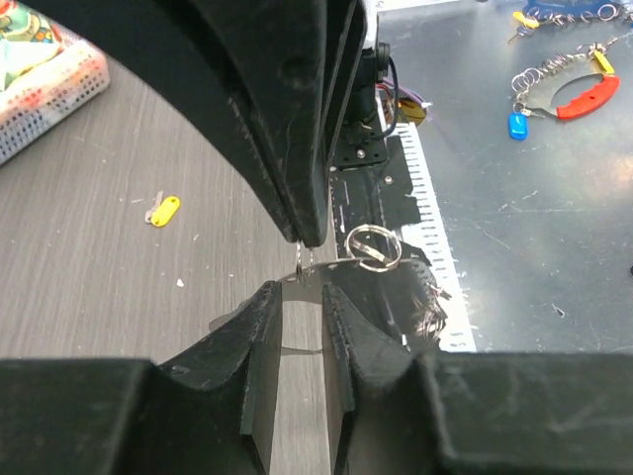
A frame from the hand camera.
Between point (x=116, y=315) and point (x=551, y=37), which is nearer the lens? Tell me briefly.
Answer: Point (x=116, y=315), by the look of it.
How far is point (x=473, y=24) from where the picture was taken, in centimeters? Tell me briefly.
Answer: About 71.5 cm from the camera.
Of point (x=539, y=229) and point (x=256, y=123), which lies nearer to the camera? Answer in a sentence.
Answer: Point (x=256, y=123) sits closer.
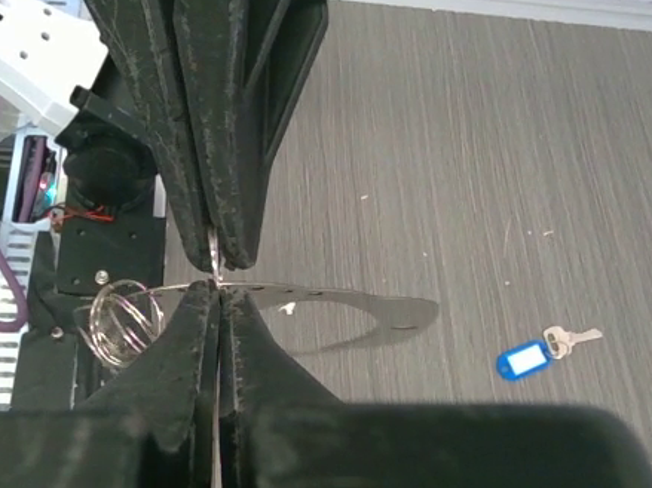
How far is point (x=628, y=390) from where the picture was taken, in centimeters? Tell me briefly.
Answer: About 55.6 cm from the camera.
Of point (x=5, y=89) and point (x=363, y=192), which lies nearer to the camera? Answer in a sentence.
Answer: Point (x=5, y=89) sits closer.
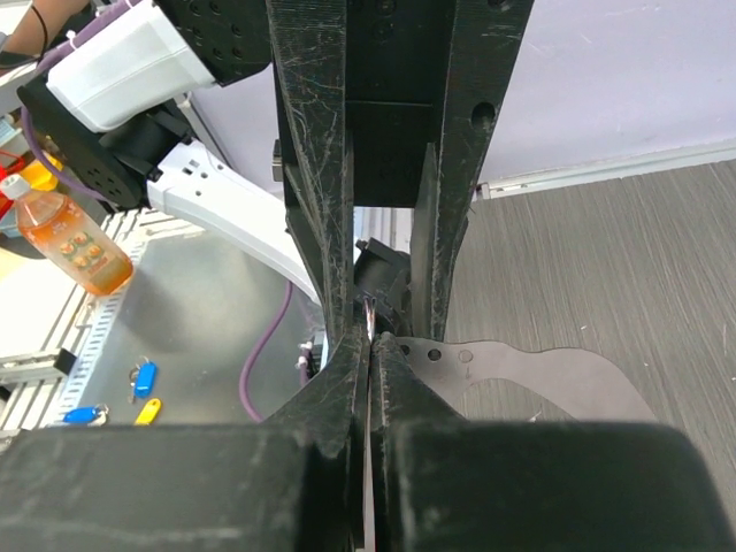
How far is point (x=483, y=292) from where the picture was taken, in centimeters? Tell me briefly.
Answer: About 58.5 cm from the camera.
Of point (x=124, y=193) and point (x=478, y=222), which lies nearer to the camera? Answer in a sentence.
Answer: Point (x=124, y=193) sits closer.
